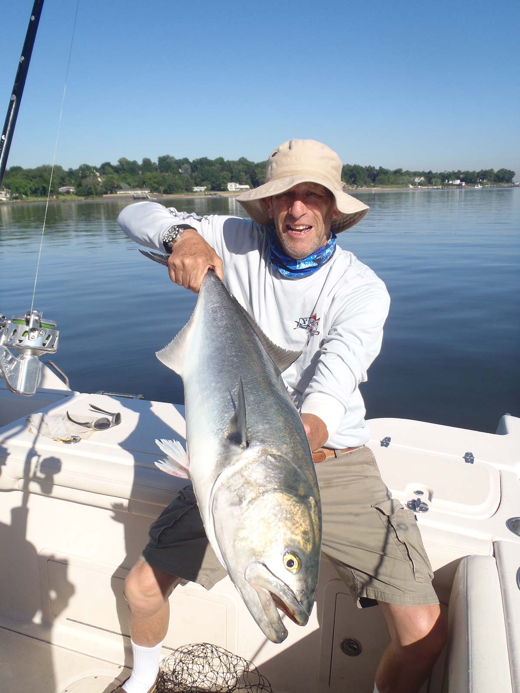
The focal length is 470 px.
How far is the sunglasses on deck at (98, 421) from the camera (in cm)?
307.2
